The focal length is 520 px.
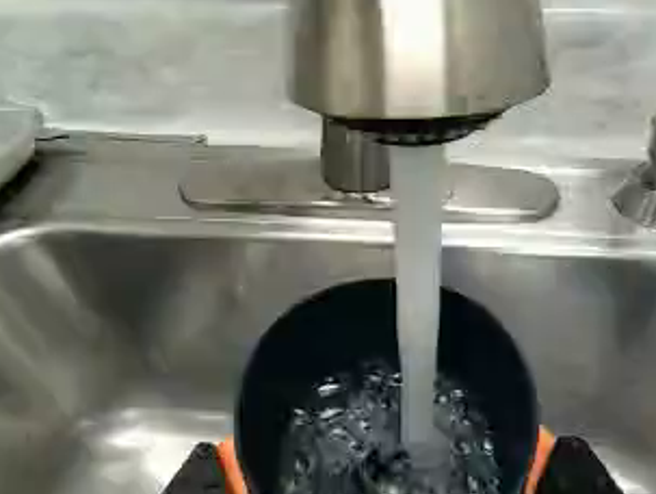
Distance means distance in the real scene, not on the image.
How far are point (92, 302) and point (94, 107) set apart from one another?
160 mm

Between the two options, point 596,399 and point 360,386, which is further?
point 596,399

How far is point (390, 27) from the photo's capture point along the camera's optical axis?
94 mm

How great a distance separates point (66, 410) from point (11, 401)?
48 mm

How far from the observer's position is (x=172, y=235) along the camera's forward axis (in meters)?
0.359

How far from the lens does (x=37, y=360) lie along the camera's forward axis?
15.79 inches

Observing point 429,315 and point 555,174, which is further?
point 555,174

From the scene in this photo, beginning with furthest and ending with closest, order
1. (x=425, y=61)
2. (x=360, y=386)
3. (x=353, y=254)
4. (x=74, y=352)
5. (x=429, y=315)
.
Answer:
(x=74, y=352)
(x=353, y=254)
(x=360, y=386)
(x=429, y=315)
(x=425, y=61)

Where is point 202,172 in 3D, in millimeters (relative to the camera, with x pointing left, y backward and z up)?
(89, -395, 51)

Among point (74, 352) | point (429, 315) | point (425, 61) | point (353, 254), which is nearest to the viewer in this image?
point (425, 61)

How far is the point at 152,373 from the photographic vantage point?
0.441 metres

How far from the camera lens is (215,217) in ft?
1.182

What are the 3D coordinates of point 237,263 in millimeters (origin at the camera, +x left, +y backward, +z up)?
(61, -360, -13)

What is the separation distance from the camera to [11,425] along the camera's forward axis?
387mm

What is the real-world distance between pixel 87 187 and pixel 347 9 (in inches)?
13.83

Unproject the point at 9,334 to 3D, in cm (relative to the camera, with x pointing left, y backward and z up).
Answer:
(22.2, -38.1, -6.4)

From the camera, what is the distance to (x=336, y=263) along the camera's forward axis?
0.343 metres

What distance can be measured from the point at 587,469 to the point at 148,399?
1.329 feet

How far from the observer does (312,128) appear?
0.425 m

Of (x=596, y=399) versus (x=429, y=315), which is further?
(x=596, y=399)

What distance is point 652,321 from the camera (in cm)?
30.6

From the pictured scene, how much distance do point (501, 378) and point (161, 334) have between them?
0.335 metres

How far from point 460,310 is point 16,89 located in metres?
0.452
